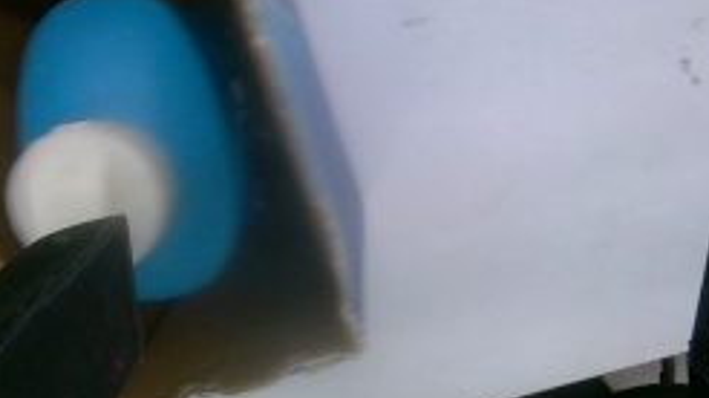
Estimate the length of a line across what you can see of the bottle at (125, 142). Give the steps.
True size: about 5.7 cm
Edge pixels: (19, 130), (236, 155)
Size in the image = sqrt((236 - 19)^2 + (155 - 130)^2) = 218 px
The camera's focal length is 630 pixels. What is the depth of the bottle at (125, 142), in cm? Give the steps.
Depth = focal length * true size / size in the image = 630 * 5.7 / 218 = 16.5 cm
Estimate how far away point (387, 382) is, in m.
0.380
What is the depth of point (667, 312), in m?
0.374
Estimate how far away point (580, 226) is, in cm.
35.6
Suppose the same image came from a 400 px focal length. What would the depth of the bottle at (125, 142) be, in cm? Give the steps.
Depth = focal length * true size / size in the image = 400 * 5.7 / 218 = 10.5 cm
